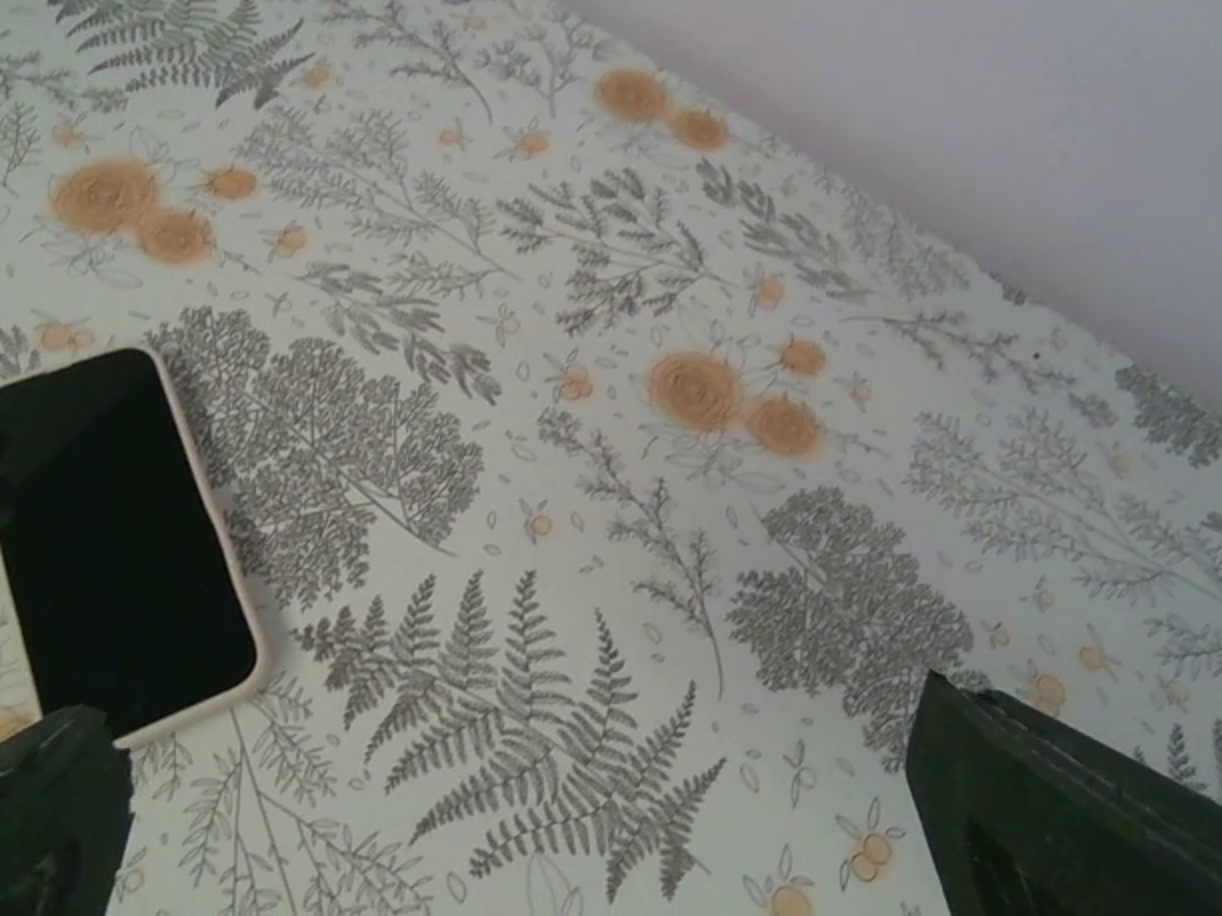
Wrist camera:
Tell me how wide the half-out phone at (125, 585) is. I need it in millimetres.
approximately 74mm
